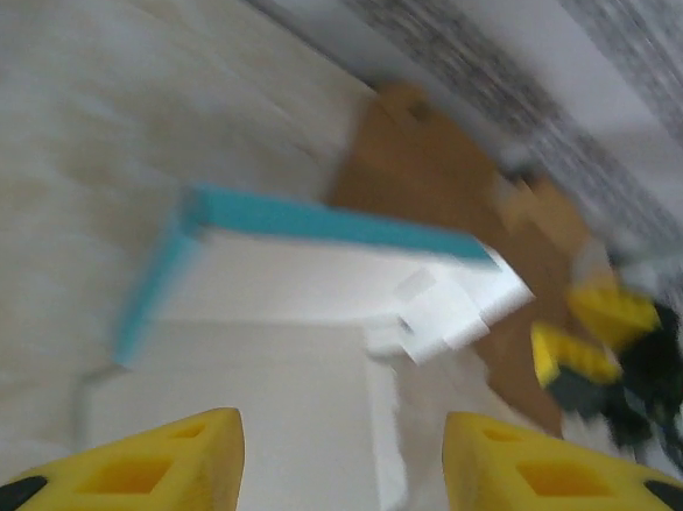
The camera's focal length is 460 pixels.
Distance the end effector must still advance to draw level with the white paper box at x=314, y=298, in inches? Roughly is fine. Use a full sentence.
Looking down the gripper's axis, the fingertips are behind the white paper box at x=314, y=298 by 8 in.
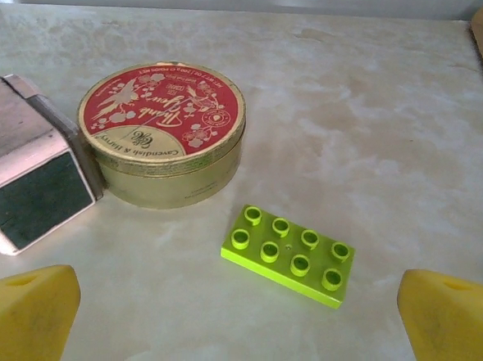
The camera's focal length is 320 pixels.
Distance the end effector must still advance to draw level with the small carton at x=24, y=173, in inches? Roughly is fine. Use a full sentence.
Looking down the gripper's axis, the fingertips are behind the small carton at x=24, y=173 by 2 in.
